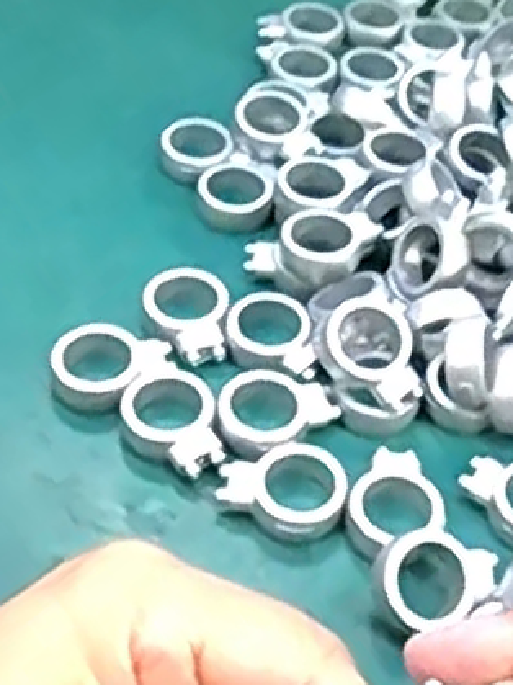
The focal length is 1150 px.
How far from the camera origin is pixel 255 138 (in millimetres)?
402

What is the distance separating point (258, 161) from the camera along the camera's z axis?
0.402m

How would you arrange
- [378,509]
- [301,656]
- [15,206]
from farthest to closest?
[15,206], [378,509], [301,656]

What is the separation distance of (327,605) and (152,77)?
0.783ft

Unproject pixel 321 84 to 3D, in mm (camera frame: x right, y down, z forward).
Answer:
(25, -98, 437)

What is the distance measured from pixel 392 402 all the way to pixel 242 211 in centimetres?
9.7

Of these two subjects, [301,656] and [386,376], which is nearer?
[301,656]

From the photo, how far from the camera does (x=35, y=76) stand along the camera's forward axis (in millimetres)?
444

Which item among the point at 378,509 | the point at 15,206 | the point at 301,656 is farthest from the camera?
the point at 15,206

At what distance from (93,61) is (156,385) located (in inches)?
7.15

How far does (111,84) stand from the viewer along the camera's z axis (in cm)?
45.1

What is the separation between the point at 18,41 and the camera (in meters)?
0.457

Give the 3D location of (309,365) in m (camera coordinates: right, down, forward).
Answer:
(0.016, 0.007, 0.341)

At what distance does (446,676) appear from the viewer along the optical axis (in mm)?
215

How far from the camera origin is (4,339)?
0.352 m

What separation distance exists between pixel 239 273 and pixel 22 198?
0.269 feet

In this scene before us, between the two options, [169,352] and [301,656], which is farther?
[169,352]

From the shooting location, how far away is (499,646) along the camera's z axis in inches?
8.34

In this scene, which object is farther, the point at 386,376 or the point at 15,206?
the point at 15,206

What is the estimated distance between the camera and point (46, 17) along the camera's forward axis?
1.555ft

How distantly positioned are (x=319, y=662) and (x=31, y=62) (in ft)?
0.995

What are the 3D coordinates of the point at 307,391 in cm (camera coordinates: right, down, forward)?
(1.5, 1.4, 33.5)

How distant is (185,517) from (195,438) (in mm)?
21
